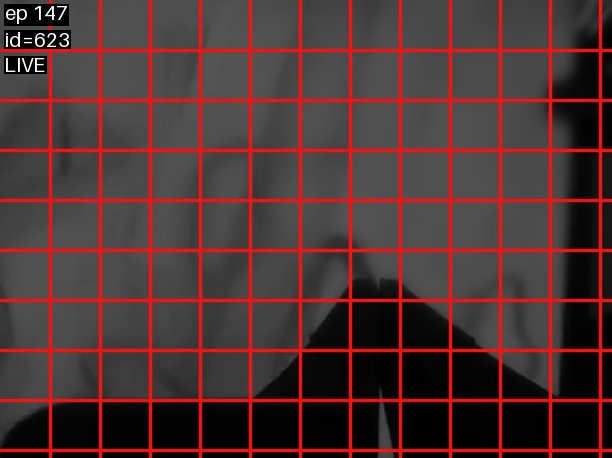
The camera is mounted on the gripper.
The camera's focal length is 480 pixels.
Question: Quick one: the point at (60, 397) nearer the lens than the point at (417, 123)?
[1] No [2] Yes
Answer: [2] Yes

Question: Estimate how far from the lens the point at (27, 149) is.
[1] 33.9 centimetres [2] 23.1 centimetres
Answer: [2] 23.1 centimetres

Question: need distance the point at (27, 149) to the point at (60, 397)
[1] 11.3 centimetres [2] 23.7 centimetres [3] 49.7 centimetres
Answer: [1] 11.3 centimetres

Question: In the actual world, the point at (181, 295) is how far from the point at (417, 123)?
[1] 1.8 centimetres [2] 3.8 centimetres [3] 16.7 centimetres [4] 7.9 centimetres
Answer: [3] 16.7 centimetres

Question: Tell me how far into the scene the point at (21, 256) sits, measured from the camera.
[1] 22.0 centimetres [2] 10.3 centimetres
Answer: [1] 22.0 centimetres

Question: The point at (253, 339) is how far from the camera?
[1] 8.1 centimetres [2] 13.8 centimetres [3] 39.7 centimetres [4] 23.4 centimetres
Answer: [4] 23.4 centimetres

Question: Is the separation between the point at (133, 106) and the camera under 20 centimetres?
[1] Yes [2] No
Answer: [2] No

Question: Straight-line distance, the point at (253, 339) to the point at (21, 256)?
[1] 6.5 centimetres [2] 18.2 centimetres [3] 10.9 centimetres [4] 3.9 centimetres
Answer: [3] 10.9 centimetres

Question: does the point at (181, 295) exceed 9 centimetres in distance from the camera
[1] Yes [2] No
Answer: [1] Yes

